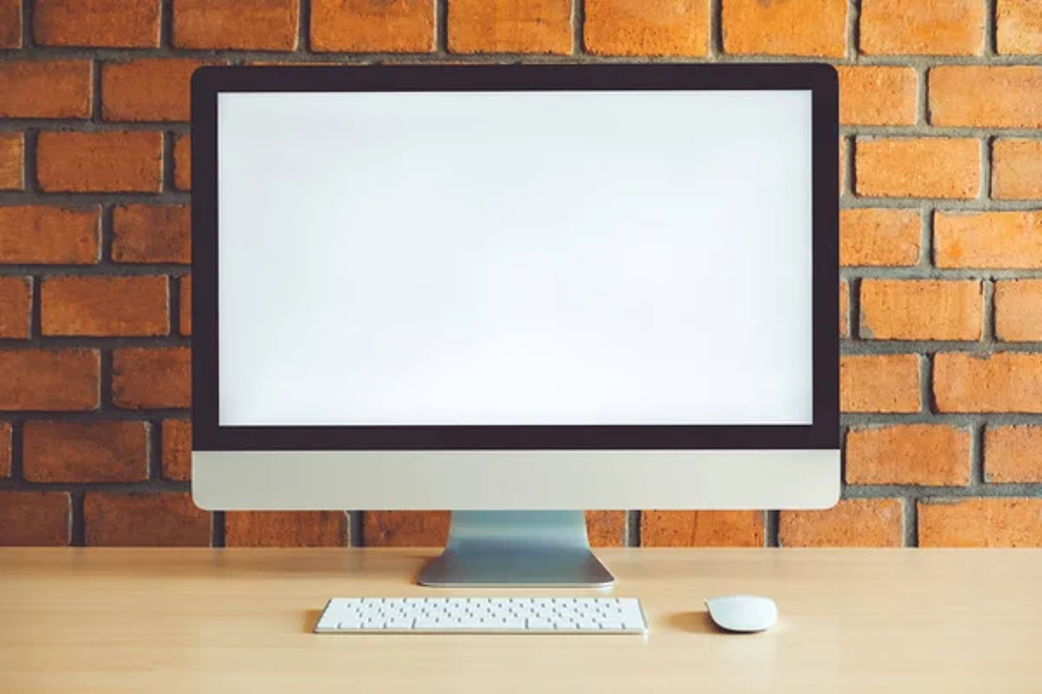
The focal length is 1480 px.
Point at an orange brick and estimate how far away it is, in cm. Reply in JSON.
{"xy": [105, 306], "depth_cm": 168.4}
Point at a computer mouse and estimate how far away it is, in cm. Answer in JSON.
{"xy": [742, 613], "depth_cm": 128.3}
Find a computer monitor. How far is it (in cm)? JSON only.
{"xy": [514, 299], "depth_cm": 141.8}
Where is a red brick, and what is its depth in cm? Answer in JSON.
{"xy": [145, 521], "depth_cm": 168.9}
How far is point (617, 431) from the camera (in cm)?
141.4
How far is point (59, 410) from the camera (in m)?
1.682
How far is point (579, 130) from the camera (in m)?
1.419
